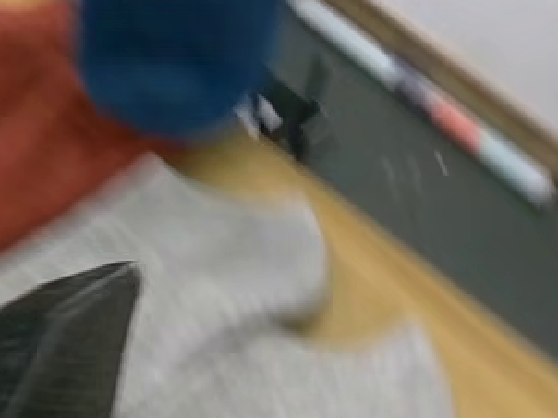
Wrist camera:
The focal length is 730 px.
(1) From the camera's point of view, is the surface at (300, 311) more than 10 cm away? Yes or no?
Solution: yes
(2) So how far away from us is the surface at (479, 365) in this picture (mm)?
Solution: about 270 mm
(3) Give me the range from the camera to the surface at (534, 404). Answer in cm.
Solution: about 26.2 cm
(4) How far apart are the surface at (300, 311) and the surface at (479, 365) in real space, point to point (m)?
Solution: about 0.071 m
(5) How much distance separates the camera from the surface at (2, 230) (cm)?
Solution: about 27.8 cm
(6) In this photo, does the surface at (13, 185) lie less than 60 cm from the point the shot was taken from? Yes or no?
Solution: yes
